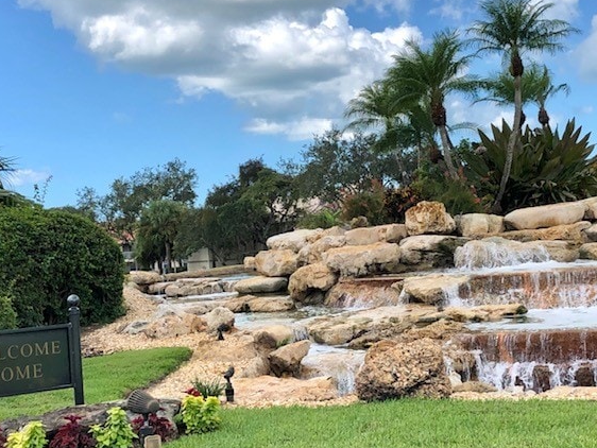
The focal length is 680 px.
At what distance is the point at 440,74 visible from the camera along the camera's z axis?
2392cm

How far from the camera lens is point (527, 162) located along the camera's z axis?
2403cm

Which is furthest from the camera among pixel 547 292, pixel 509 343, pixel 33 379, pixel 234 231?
pixel 234 231

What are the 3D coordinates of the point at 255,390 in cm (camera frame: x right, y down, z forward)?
(-53, 203, 829)

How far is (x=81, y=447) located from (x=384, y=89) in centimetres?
3007

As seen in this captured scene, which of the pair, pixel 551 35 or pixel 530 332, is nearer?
pixel 530 332

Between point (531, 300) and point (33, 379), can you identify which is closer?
point (33, 379)

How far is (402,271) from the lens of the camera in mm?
18293

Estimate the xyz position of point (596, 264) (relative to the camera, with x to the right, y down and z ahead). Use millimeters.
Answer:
(6386, 878, 14748)

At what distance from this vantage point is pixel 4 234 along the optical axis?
12793 mm

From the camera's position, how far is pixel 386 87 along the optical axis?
1185 inches

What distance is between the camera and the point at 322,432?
16.6ft

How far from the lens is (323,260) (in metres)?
18.8

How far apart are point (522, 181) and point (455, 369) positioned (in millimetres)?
16115

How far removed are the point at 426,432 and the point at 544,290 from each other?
31.7ft

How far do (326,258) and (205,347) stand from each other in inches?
292

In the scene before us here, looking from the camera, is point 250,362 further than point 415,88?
No

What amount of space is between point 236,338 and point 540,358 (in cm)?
538

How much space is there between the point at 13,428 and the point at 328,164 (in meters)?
38.5

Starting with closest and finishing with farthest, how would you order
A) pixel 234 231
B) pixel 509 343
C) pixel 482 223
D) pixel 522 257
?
1. pixel 509 343
2. pixel 522 257
3. pixel 482 223
4. pixel 234 231

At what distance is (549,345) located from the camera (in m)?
9.50

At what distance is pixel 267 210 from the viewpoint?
44131mm

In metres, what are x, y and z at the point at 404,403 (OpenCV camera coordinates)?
(0.95, 1.62, 6.13)
